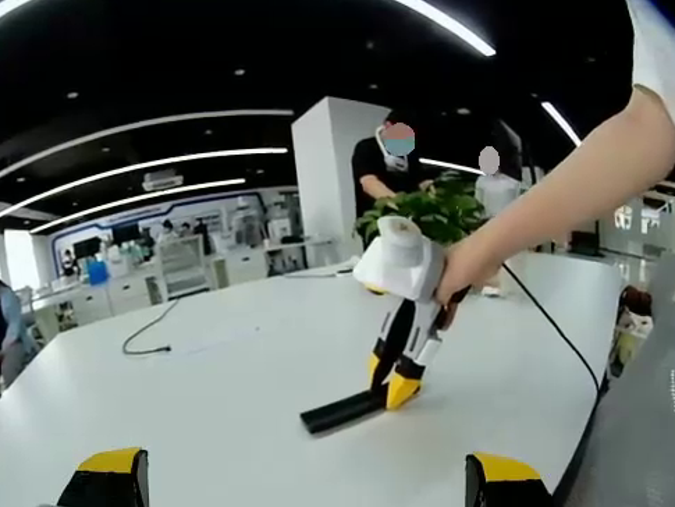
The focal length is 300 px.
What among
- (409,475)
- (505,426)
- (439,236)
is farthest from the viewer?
(439,236)

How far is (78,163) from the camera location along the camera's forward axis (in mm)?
3045

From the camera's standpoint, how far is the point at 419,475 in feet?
0.643

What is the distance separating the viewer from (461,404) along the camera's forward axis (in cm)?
29.2

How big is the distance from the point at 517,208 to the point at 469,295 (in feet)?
1.703

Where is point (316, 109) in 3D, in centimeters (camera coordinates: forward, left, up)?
(344.1, 22.3, 185.6)

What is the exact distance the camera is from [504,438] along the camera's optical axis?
8.71 inches

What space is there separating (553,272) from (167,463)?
1.239 m

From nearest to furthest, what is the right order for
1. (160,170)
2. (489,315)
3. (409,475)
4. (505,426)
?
(409,475), (505,426), (489,315), (160,170)

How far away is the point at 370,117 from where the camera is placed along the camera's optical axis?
3.477m

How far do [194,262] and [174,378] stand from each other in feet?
7.482

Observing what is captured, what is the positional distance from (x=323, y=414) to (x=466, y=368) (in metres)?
0.223

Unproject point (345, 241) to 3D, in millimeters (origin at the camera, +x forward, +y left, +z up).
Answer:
(3366, -96, 135)

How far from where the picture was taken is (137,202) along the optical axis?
4.702 metres

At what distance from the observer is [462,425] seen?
25.5 cm

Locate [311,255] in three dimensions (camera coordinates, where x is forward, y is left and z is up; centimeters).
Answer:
(373.7, 33.3, -2.6)

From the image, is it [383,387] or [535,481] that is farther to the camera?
[383,387]

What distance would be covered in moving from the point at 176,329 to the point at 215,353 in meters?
0.243

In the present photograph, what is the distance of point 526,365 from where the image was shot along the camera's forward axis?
13.71 inches

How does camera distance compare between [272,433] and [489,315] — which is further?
[489,315]

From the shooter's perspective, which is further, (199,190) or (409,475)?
(199,190)

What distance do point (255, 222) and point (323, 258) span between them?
96.6 cm

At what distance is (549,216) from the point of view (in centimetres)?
21.9
